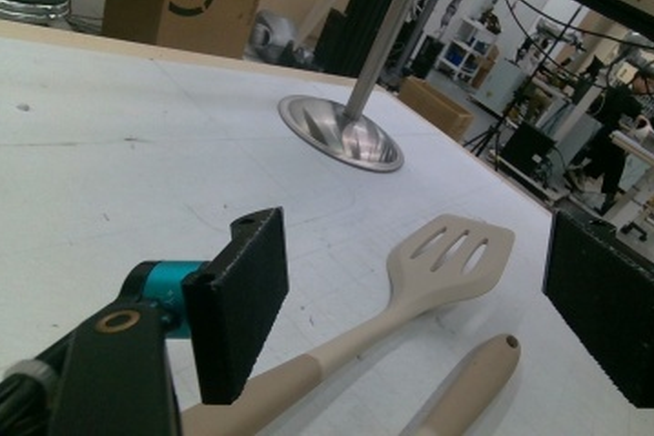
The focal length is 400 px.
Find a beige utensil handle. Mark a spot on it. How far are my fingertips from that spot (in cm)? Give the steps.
Where the fingertips would meet: at (412, 243), depth ≈ 11.4 cm
Beige utensil handle: at (474, 389), depth ≈ 20.5 cm
Ahead = object depth − fingertip depth = 20.5 − 11.4 = 9.1 cm
Right of the fingertips ≈ 4.0 cm
Down from the fingertips ≈ 8.2 cm
Straight-line distance = √(ahead² + right² + down²) = √(9.1² + 4.0² + 8.2²) = 12.9 cm
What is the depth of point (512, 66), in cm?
450.0
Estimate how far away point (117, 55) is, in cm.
33.3
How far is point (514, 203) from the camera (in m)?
0.54
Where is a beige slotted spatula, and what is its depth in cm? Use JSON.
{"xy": [447, 261], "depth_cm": 27.3}
